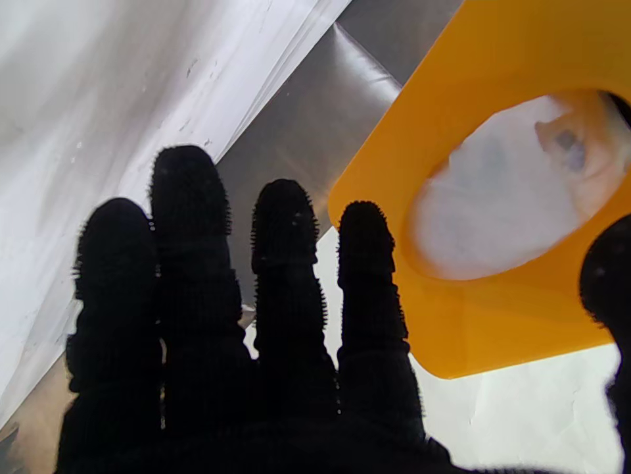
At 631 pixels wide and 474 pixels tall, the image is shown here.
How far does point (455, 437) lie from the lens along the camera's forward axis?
1.792 feet

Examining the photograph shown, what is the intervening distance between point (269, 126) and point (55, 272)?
1.105 feet

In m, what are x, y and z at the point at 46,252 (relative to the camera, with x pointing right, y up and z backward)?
(-0.184, -0.011, -0.230)

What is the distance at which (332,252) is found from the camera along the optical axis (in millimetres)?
522

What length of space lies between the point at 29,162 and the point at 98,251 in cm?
11.6

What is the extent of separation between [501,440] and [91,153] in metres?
0.646

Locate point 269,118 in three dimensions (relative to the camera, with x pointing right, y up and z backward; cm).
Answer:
(-6.6, 16.9, -51.0)

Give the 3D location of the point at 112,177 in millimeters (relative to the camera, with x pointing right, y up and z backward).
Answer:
(-142, 42, -240)

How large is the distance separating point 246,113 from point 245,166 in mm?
81

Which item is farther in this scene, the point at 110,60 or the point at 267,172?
the point at 267,172

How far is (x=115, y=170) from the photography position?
0.773ft

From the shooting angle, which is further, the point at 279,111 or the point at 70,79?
the point at 279,111

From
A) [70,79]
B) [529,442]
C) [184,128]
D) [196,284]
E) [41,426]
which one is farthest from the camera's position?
[529,442]

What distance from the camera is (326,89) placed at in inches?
20.51

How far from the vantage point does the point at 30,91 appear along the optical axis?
128 mm

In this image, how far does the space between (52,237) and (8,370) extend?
21.0 centimetres

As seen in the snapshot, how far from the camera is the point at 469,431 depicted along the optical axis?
54.9cm

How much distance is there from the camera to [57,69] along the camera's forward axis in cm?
13.2

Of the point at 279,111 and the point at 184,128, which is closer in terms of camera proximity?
the point at 184,128

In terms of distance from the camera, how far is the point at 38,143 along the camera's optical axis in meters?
0.151

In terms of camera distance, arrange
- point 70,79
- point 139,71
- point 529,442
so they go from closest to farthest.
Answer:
point 70,79
point 139,71
point 529,442

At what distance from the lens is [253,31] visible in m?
0.281

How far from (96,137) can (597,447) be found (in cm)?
77.0
